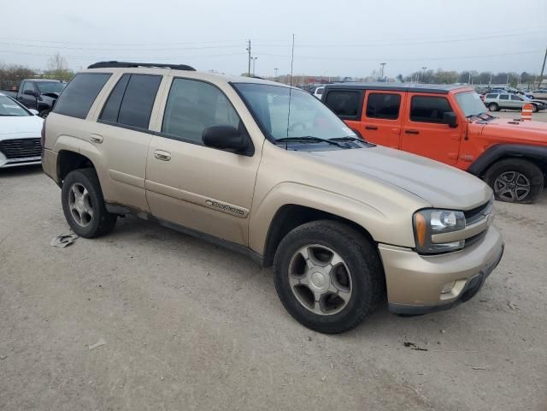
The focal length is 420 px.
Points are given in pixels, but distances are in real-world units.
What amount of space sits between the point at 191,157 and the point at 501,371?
2692 millimetres

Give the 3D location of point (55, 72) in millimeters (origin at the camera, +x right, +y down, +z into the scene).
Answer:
(-25445, -15547, 49688)

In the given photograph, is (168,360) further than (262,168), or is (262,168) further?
(262,168)

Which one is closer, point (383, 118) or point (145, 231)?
point (145, 231)

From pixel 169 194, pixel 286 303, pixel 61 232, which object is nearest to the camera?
pixel 286 303

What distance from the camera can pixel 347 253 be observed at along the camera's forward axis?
108 inches

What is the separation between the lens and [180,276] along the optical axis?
12.5 ft

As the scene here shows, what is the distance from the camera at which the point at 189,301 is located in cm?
339

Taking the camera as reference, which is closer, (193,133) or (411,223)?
(411,223)

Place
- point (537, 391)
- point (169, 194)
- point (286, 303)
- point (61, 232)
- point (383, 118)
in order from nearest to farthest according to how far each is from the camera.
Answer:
point (537, 391) → point (286, 303) → point (169, 194) → point (61, 232) → point (383, 118)

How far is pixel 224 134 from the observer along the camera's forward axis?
3.10m

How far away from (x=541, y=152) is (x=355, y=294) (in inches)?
205

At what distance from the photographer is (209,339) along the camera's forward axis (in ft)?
9.48

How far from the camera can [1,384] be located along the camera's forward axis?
2391mm

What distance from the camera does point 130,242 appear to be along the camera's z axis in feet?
15.0

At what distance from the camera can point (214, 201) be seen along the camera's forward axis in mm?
3412

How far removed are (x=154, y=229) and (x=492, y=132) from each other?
535 cm

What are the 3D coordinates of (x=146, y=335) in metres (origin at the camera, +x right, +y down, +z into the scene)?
(-0.87, 0.89, 2.91)

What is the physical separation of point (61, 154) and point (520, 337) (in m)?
4.64

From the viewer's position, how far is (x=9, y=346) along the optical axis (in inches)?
107

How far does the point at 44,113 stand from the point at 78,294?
13117 millimetres

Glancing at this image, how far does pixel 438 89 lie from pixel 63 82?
48.8 feet

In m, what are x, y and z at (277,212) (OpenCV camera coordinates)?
(0.03, 0.05, 3.09)
